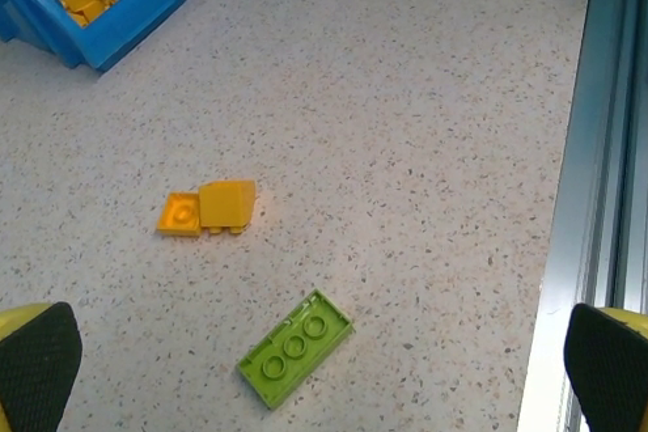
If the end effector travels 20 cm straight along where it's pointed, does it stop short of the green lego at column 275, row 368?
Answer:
No.
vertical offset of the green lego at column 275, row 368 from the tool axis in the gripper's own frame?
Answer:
17.2 cm down.
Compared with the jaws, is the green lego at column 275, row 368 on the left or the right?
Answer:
left
